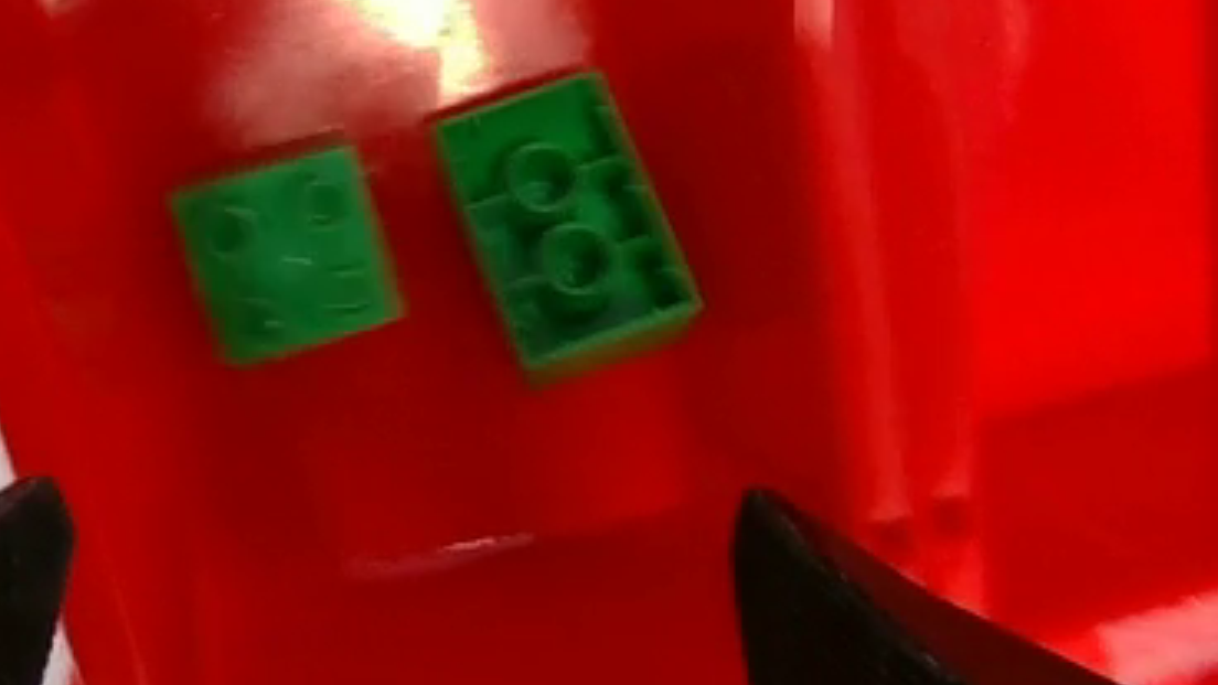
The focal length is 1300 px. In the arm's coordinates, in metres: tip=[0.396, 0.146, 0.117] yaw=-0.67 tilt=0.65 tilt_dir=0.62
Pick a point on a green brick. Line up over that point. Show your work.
Green brick: pixel (587, 269)
Going straight down, the gripper lands at: (326, 348)
Offset right in the picture: about 0.046 m
Offset up in the picture: about 0.012 m
Picture right, in the arm's axes = (cos(yaw), sin(yaw)) = (cos(-0.67), sin(-0.67)) = (0.784, -0.621)
Picture up, in the arm's axes = (-sin(yaw), cos(yaw)) = (0.621, 0.784)
Move = offset right * picture right + offset up * picture up = 0.046 * (0.784, -0.621) + 0.012 * (0.621, 0.784) = (0.044, -0.019) m
Target = tip + move = (0.396, 0.146) + (0.044, -0.019) = (0.440, 0.127) m
Distance to move = sqrt(0.044^2 + (-0.019)^2) = 0.048 m
Already lined up (within 0.02 m)? 0.048 >= 0.02, so no
